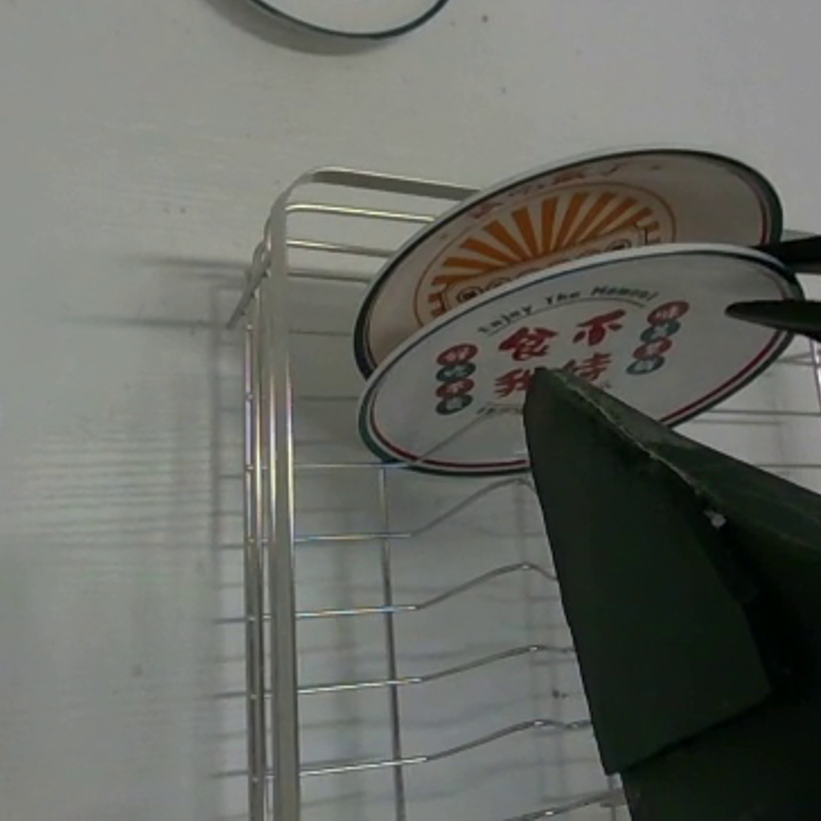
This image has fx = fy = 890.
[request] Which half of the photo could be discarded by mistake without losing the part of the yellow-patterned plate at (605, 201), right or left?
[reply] left
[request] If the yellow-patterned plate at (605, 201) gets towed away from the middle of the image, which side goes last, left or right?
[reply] left
